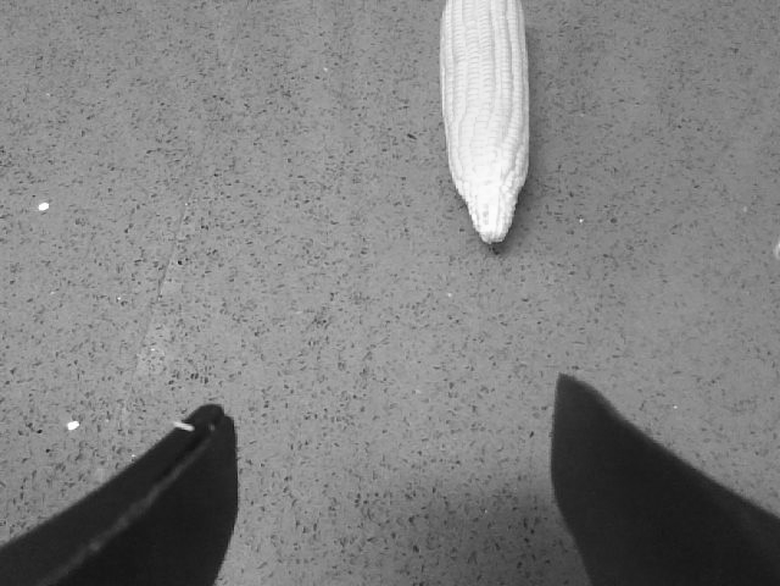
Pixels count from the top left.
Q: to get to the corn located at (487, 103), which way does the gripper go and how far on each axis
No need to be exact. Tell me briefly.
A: 5 centimetres right, 5 centimetres up and 23 centimetres forward, gripper frame.
